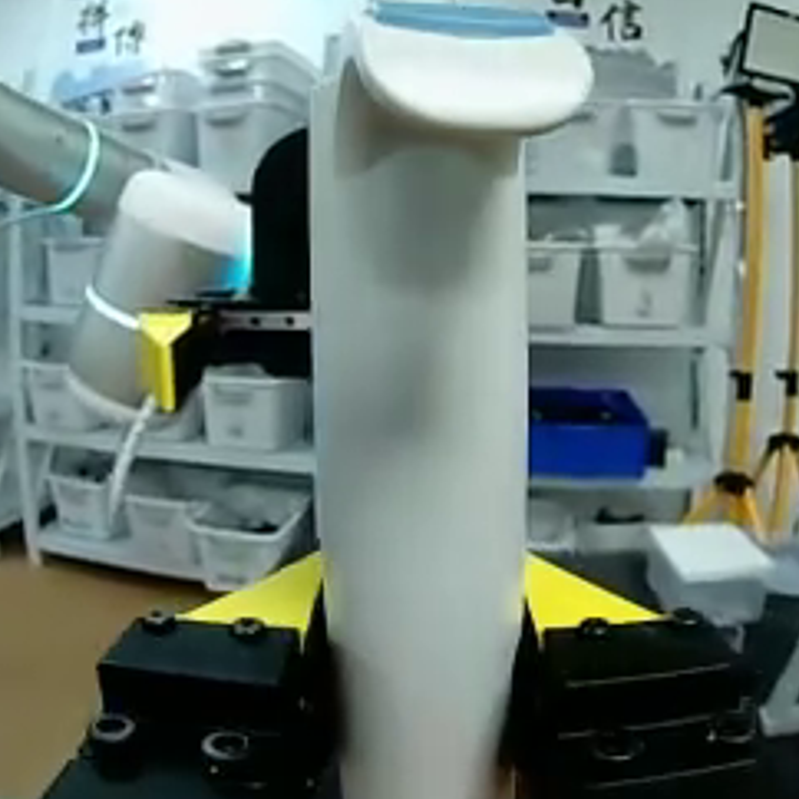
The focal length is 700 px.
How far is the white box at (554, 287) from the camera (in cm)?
190.6
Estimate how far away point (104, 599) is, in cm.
199.7
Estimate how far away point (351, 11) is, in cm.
249.7
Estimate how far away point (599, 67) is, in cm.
238.5
